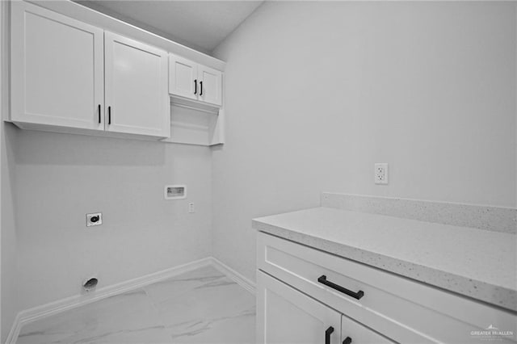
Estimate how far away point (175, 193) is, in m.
2.451
